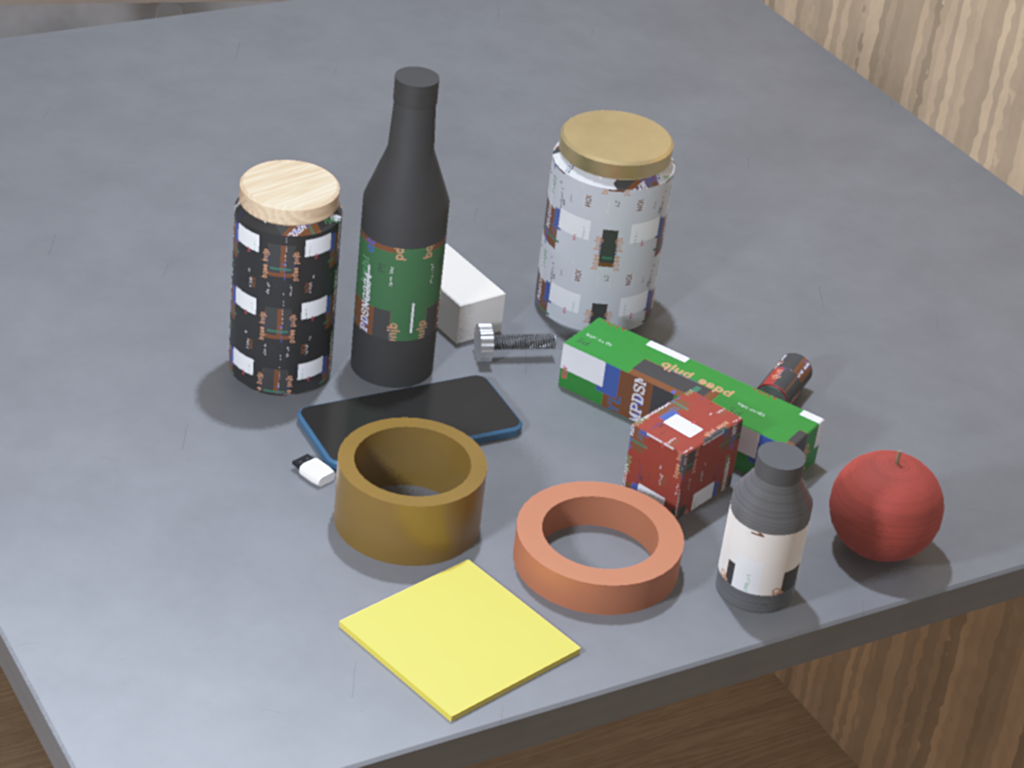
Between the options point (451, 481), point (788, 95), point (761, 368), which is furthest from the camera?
point (788, 95)

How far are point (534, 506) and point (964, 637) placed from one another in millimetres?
808

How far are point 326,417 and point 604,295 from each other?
24.2cm

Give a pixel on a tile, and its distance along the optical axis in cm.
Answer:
(459,639), 140.0 cm

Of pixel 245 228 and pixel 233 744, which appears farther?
pixel 245 228

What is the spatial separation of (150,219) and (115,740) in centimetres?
58.7

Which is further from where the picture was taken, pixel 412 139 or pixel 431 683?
pixel 412 139

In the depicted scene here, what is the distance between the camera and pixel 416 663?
54.24 inches

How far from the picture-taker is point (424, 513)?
1.439m

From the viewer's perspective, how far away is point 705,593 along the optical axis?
146.9cm

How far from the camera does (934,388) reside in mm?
1699

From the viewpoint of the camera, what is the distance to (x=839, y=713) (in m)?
2.377

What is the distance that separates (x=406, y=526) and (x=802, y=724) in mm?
1071

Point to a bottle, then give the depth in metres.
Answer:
[402, 244], 1.560 metres

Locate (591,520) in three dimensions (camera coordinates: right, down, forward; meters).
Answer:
(0.053, 0.090, 1.514)

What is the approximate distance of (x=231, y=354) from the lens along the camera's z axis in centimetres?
160.3

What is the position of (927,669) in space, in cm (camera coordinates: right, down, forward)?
(40.4, 27.8, 222.5)

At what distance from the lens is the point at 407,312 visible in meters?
1.592

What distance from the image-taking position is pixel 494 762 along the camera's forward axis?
7.595 ft
